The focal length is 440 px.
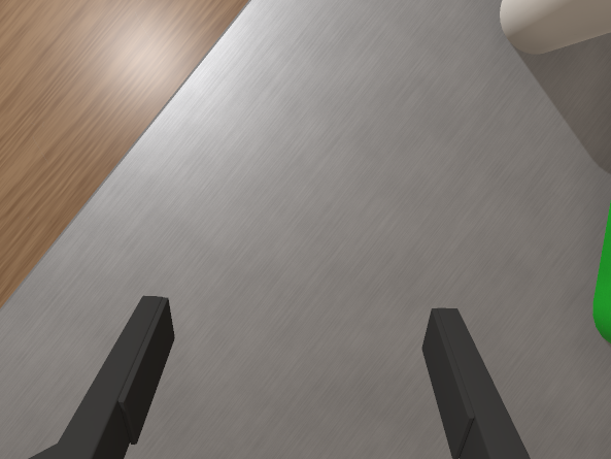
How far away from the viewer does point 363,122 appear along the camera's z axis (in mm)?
321

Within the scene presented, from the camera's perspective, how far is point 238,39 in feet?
1.000

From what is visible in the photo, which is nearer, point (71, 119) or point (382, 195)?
point (382, 195)

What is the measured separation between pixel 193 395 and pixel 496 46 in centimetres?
34.0

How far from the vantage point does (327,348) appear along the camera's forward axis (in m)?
0.327

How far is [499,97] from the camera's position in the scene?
0.335 metres

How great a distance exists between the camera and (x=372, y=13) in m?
0.317

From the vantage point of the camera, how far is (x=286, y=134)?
314 mm

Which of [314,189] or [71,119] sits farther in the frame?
[71,119]

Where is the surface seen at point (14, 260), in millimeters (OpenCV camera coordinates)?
(-590, 62, 881)

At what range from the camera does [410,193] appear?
12.96 inches

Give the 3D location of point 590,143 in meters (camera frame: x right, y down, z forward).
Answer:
(0.223, -0.067, 0.348)

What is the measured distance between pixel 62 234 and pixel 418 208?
25.3 cm

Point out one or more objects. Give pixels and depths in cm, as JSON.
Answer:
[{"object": "cup", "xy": [562, 10], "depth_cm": 27.1}]

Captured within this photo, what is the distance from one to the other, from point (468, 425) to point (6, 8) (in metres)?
1.096

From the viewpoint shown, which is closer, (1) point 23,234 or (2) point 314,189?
(2) point 314,189

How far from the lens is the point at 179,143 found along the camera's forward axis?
0.995ft

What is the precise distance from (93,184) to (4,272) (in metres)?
0.251
